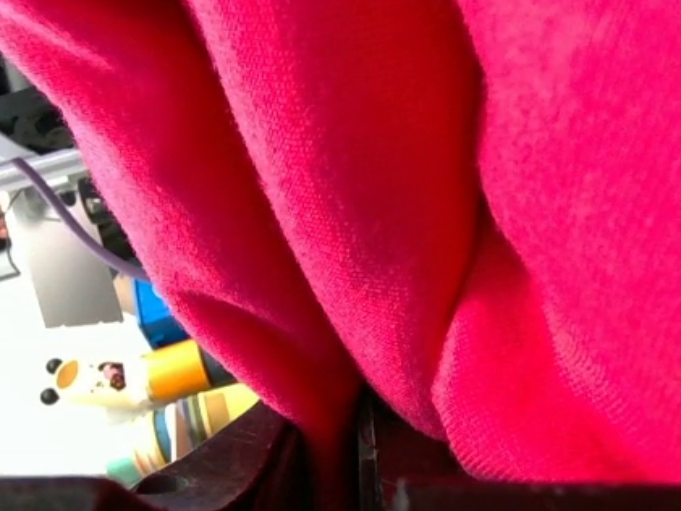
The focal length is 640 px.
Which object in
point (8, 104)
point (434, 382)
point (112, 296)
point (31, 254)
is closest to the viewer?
point (434, 382)

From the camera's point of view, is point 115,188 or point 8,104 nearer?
point 115,188

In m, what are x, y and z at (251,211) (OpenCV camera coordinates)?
(-0.012, -0.006, 0.085)

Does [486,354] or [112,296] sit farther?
[112,296]

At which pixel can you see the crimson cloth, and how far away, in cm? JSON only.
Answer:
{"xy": [609, 144], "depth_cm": 4.9}

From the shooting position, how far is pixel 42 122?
361mm

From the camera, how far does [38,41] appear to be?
7.1cm

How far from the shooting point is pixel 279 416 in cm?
10.0

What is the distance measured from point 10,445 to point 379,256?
122.09 inches

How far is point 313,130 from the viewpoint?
66 mm

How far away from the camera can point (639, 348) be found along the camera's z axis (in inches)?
2.05

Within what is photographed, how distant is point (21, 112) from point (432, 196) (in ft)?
1.12

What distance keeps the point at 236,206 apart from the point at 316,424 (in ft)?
0.12

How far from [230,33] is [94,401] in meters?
2.98

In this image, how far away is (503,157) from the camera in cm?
6.1

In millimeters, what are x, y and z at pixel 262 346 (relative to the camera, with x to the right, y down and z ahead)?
(-12, 14, 95)

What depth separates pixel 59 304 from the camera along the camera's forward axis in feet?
3.28

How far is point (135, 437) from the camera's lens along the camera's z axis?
2649 millimetres
